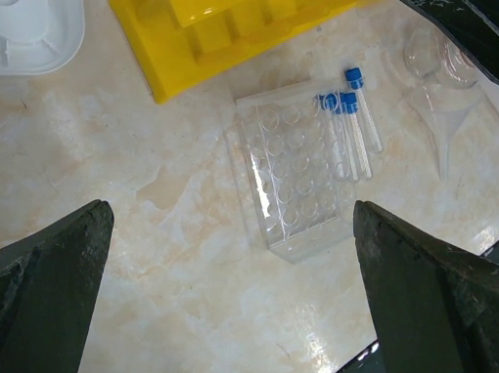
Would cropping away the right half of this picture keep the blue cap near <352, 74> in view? no
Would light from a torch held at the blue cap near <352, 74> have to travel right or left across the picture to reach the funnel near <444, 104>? right
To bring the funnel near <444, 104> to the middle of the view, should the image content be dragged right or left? left
